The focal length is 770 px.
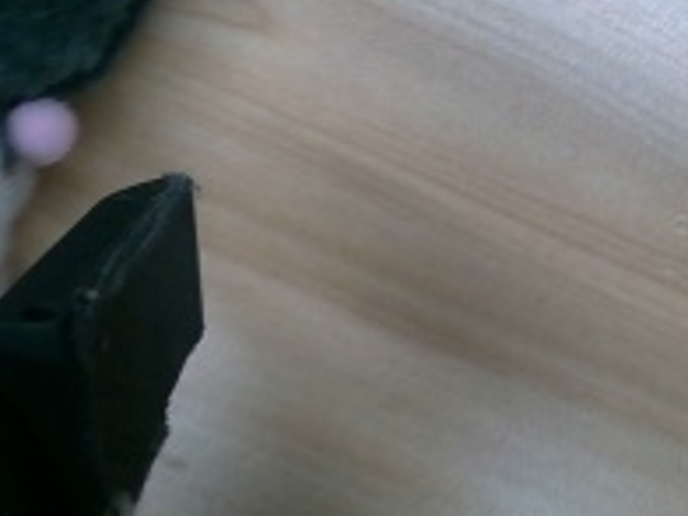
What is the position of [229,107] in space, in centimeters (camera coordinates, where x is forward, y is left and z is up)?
(13.9, 2.1, 2.8)

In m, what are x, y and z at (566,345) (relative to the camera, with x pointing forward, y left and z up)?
(0.142, -0.042, -0.016)

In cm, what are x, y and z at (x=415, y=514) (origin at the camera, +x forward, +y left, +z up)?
(14.5, -1.4, -4.7)

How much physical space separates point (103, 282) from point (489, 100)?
0.088m

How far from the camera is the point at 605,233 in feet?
0.462

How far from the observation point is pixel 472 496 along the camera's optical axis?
14.4cm

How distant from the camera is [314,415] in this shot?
0.143 meters

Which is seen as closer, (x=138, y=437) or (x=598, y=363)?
(x=138, y=437)

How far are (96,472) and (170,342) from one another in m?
0.021

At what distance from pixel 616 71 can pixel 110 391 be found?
0.108 metres

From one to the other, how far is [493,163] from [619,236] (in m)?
0.028

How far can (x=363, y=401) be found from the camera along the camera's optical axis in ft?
0.469

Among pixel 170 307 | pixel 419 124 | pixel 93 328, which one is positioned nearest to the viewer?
pixel 93 328

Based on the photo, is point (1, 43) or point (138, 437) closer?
point (138, 437)

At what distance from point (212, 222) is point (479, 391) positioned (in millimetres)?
58

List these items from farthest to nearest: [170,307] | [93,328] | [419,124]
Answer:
[419,124] > [170,307] > [93,328]

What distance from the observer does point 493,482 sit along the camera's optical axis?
0.144 metres

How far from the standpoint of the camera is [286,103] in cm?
13.9

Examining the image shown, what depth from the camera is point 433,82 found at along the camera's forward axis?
0.139 metres

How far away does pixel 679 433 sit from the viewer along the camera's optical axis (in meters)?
0.144

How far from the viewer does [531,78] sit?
139mm

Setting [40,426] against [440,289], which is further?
[440,289]

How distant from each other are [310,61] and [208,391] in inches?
2.48
